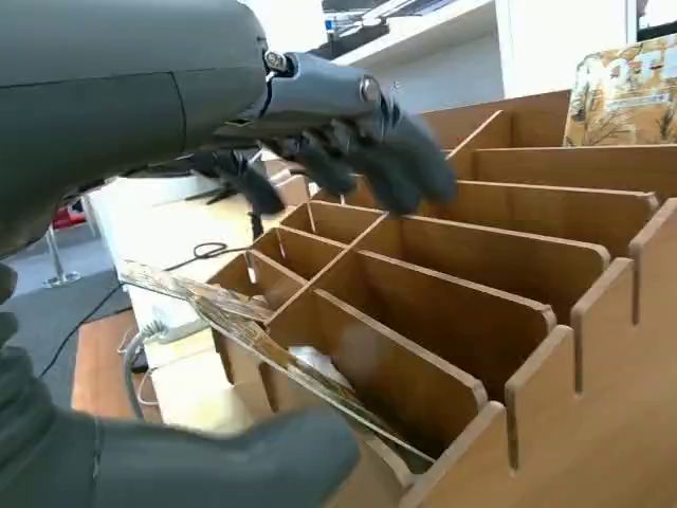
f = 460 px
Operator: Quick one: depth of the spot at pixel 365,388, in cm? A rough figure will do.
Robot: About 16 cm
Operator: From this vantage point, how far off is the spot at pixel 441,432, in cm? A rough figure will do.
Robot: About 12 cm
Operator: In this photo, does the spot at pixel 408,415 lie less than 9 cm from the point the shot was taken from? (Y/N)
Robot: N
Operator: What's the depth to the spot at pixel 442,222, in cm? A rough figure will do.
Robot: About 18 cm
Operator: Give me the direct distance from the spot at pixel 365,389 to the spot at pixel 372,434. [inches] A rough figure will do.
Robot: About 2 in
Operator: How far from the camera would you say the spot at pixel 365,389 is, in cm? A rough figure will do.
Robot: About 16 cm
